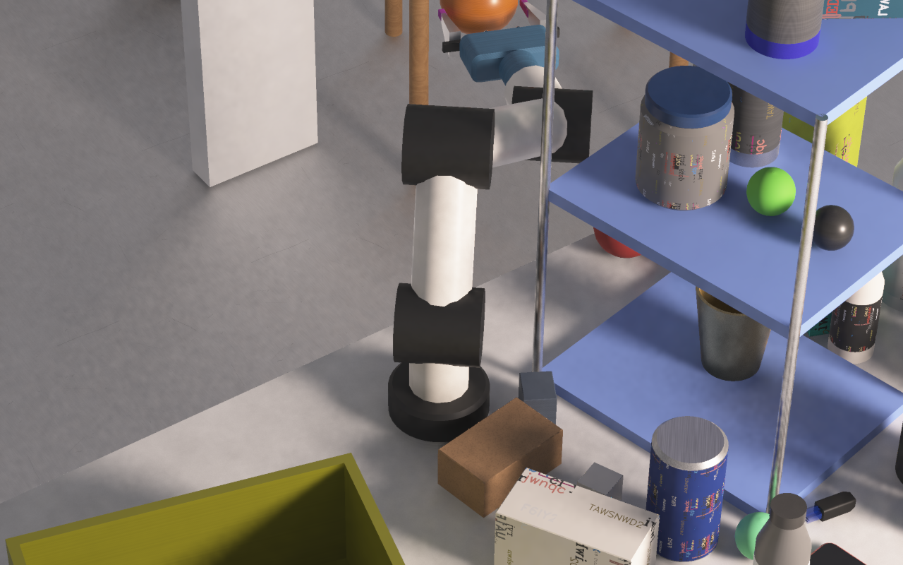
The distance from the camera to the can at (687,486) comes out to 7.3 ft.
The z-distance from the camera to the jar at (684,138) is 7.3 ft.
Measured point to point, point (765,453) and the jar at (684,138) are 1.1 ft apart.
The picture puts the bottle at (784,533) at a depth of 7.1 ft.
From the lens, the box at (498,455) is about 7.7 ft away.
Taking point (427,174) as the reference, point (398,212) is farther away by 4.9 ft.
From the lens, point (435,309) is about 7.7 ft away.
